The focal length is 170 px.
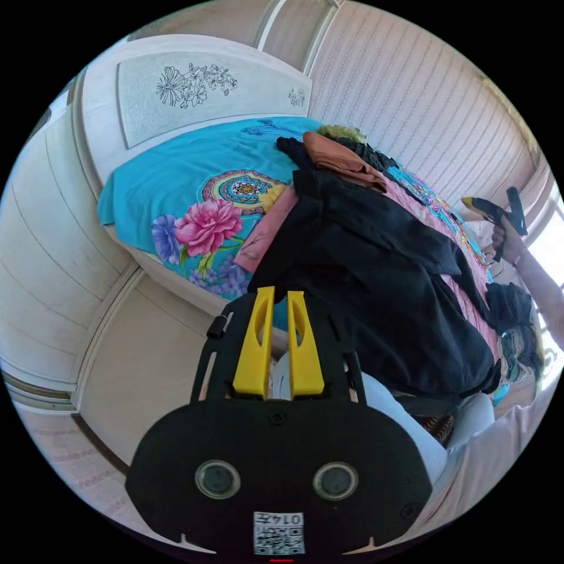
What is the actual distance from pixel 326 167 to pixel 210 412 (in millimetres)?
567

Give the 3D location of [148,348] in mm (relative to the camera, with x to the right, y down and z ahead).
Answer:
(-713, 317, 669)

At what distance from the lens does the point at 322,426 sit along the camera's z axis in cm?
4.2

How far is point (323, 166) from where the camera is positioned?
40.9 centimetres

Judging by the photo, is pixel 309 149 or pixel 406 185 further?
pixel 406 185

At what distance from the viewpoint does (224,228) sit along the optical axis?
0.960 feet

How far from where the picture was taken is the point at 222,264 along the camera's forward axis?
0.954 feet

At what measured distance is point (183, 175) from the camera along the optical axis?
33.9cm

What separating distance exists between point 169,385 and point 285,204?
36.52 inches

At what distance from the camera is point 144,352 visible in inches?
25.66

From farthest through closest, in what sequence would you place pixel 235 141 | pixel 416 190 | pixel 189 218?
pixel 416 190
pixel 235 141
pixel 189 218

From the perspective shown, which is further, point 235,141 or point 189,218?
point 235,141

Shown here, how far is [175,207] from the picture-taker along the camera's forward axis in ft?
0.972

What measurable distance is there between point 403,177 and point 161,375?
2.149 meters

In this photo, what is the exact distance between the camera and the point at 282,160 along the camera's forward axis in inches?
19.02

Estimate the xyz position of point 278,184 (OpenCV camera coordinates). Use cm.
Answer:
(-1.5, -27.3, 38.7)

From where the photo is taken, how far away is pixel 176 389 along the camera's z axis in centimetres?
62.7

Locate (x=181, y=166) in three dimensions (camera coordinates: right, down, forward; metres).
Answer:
(-0.302, -0.358, 0.354)

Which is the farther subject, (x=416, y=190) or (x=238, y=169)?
(x=416, y=190)

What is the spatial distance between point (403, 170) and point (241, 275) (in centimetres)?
201.2

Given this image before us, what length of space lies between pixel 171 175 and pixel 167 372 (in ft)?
2.778

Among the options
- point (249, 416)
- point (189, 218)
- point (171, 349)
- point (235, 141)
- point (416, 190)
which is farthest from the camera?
point (416, 190)

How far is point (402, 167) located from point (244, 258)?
214.6cm
